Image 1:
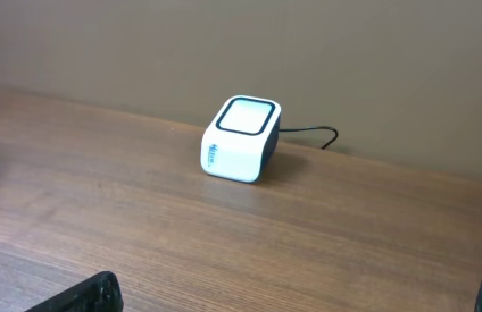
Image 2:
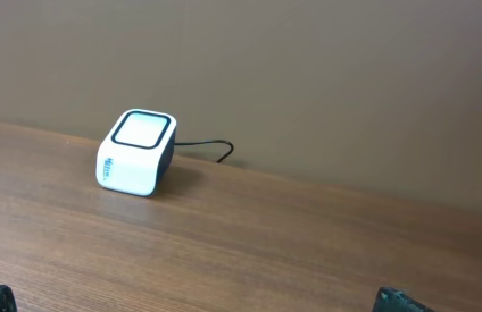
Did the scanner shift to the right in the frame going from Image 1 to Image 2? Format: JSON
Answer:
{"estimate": "no"}
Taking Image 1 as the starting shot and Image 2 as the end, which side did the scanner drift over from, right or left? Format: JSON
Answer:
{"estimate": "right"}
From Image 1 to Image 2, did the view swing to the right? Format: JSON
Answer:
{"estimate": "yes"}
